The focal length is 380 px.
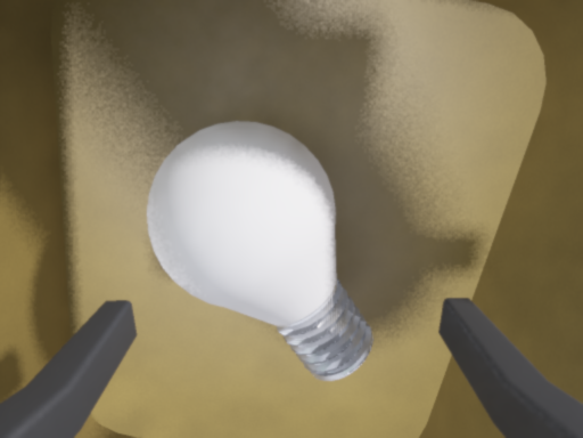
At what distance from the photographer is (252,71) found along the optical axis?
4.86 inches

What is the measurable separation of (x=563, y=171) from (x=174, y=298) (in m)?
0.142

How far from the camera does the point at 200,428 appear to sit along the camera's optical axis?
0.582 feet

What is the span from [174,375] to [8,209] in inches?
3.78

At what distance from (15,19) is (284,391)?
164 mm

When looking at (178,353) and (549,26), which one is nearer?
(549,26)

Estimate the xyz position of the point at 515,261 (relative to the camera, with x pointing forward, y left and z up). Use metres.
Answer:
(0.130, -0.077, -0.015)

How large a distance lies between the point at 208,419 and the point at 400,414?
8.8 cm

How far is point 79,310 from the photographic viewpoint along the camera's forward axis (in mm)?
155

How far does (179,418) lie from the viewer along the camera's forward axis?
6.90 inches

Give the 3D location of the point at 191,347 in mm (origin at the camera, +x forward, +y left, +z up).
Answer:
(161, 42, -55)

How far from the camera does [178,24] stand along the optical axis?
11.9 cm

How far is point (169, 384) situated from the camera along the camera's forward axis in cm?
16.8

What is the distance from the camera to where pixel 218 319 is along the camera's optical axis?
0.514ft

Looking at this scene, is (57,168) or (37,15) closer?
(37,15)

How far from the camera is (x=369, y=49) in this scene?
0.121 metres

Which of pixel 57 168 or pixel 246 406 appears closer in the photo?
pixel 57 168

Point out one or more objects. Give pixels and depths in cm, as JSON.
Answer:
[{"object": "bulb", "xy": [259, 238], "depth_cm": 8.7}, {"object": "bin", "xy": [400, 153], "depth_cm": 13.3}]
